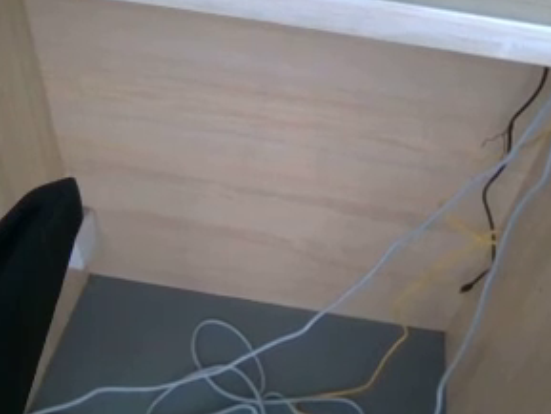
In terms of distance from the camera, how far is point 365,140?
926 mm

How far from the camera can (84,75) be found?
0.909 metres

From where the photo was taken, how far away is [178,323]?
1197 millimetres

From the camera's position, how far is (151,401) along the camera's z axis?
111.1cm

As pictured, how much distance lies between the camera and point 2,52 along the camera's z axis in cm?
78.6

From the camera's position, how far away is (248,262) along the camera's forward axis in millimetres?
1159

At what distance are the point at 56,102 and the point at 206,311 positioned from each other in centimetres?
49.4

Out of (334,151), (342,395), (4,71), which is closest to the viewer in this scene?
(4,71)

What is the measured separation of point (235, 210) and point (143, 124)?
0.217m

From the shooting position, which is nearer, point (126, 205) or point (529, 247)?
point (529, 247)

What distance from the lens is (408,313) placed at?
1.202 m

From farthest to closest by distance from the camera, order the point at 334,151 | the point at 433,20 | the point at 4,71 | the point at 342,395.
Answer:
the point at 342,395 → the point at 334,151 → the point at 4,71 → the point at 433,20

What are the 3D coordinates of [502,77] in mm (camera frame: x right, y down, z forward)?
(301, -171, 822)

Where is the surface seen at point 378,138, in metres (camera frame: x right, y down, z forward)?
(0.154, -0.100, 0.920)

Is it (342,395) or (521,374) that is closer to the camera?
(521,374)

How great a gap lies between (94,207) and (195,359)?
33.7 centimetres

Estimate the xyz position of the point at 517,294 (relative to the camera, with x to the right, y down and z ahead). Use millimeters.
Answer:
(355, 129, 899)

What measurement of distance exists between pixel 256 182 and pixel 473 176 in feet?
1.113

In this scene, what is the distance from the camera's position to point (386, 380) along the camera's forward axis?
1154 millimetres

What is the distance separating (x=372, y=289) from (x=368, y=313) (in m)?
0.078

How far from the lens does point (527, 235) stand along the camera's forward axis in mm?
900

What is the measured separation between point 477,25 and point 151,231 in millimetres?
933
